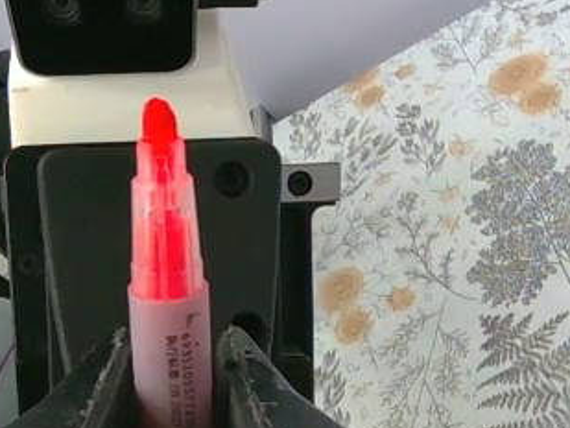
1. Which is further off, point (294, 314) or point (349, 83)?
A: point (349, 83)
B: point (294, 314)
A: point (349, 83)
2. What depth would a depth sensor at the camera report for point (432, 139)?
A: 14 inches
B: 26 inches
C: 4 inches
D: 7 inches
B: 26 inches
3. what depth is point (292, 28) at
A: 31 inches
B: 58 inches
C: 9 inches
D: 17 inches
A: 31 inches
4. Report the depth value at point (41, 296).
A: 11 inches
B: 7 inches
B: 7 inches
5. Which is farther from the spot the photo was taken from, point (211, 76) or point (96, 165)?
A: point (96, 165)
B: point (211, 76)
B: point (211, 76)
